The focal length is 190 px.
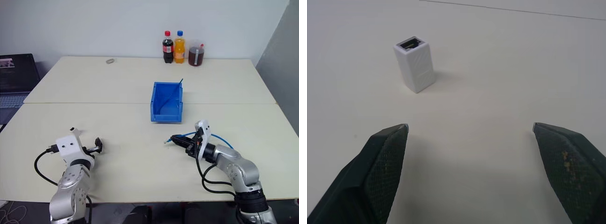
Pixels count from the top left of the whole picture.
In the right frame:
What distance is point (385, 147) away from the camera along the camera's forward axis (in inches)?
2.76

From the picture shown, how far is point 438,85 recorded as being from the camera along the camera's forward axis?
0.146m

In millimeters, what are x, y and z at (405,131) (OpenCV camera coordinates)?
(-27, 10, 98)

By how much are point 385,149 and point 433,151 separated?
0.038 metres

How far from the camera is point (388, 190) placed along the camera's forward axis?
0.072 meters

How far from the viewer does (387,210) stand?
0.071 metres

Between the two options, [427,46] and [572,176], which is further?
[427,46]

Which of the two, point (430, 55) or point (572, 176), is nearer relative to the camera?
point (572, 176)

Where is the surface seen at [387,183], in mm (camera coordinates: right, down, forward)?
(-27, 28, 72)

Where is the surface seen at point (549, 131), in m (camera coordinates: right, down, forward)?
(0.043, 0.009, 0.085)

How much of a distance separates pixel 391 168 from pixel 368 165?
0.017 meters

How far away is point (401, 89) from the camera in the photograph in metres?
0.145

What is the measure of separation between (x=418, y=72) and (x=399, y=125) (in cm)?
4.9

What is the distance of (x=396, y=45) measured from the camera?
121 mm

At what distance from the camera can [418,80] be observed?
5.32 inches

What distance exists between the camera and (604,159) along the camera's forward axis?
61 millimetres

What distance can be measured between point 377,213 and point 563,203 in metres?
0.070

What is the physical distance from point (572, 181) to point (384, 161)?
70mm

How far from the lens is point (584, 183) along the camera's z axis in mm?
61

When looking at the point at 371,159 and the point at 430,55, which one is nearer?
the point at 371,159
